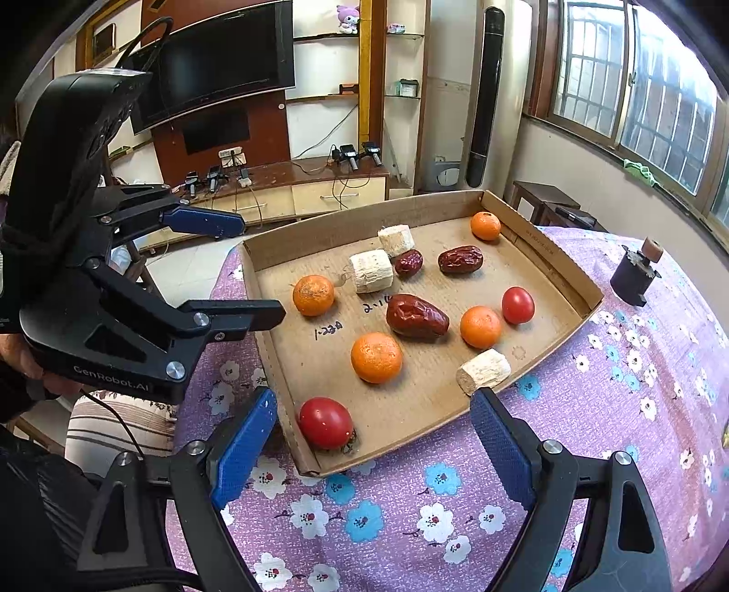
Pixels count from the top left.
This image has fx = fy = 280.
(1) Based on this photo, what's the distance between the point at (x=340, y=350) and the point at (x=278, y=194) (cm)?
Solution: 162.5 cm
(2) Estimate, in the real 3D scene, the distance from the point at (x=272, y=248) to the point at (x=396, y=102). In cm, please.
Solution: 187.5 cm
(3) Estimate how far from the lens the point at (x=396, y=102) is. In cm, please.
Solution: 150.2 cm
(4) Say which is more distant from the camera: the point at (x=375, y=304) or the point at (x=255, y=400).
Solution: the point at (x=375, y=304)
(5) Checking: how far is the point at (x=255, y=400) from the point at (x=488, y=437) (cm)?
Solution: 8.7 cm
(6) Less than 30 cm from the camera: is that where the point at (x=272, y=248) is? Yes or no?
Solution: yes
